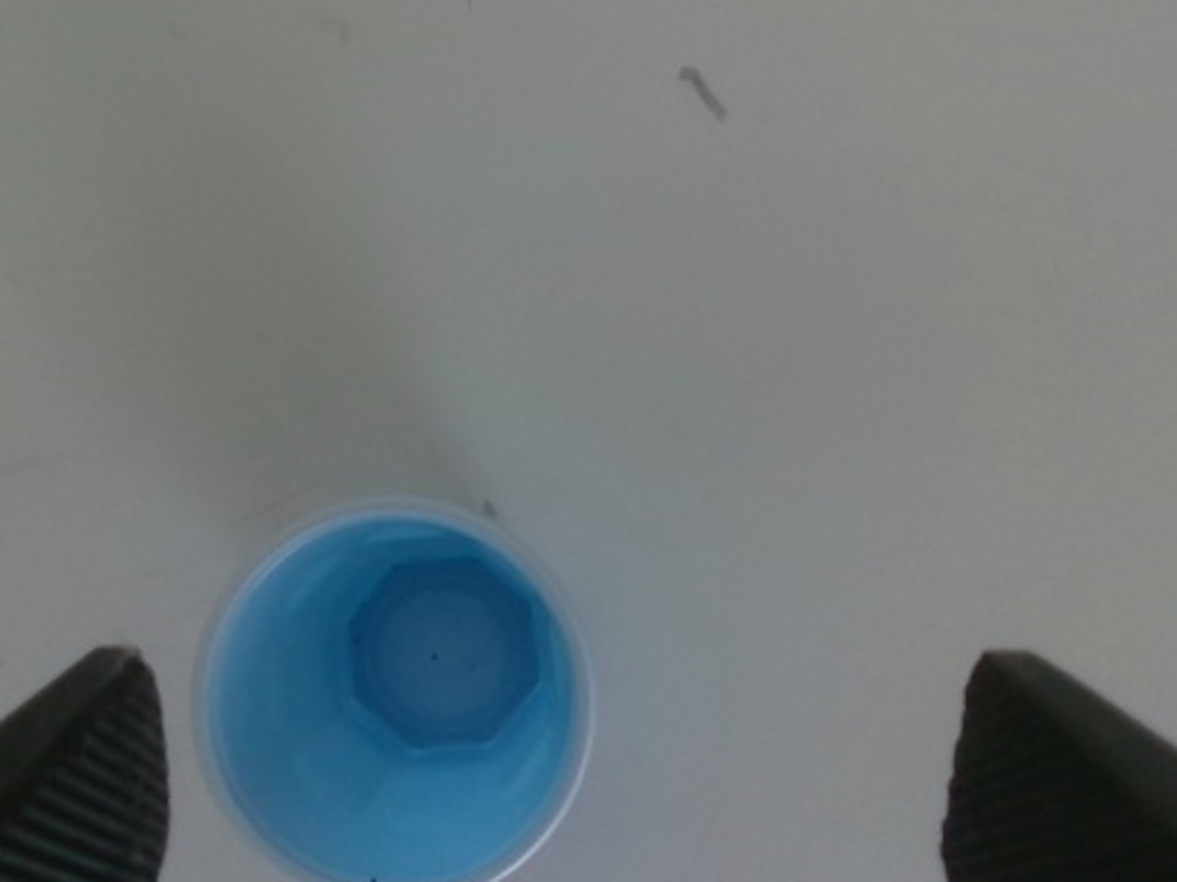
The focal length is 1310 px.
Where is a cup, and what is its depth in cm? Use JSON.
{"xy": [397, 698], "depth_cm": 31.7}
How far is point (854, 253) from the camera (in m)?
0.317
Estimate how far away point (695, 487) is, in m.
0.316
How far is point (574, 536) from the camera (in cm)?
31.8
